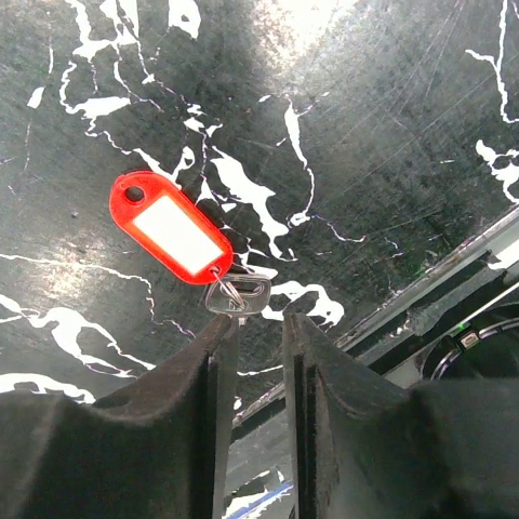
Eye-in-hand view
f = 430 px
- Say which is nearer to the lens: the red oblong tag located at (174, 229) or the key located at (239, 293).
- That's the red oblong tag.
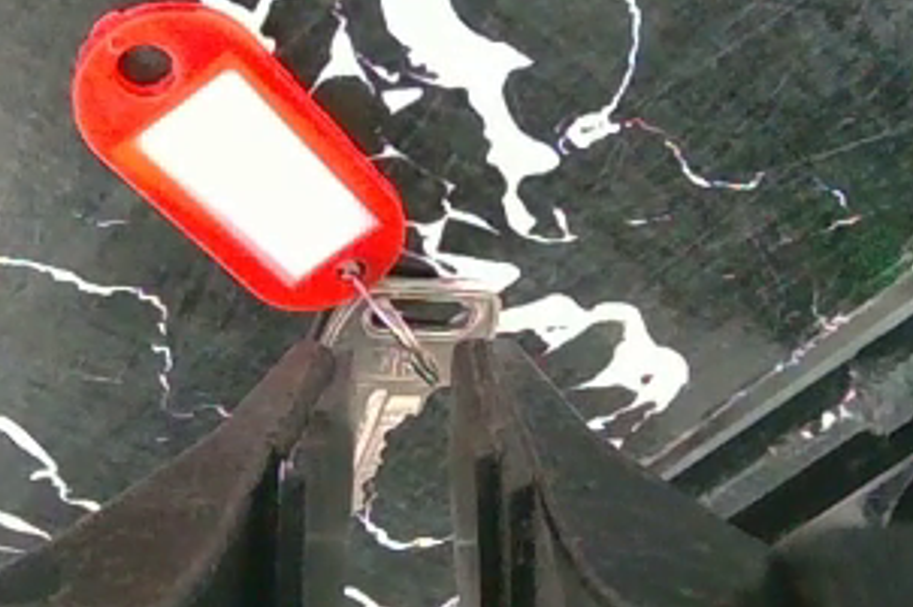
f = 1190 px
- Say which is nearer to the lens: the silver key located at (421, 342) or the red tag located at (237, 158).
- That's the red tag.
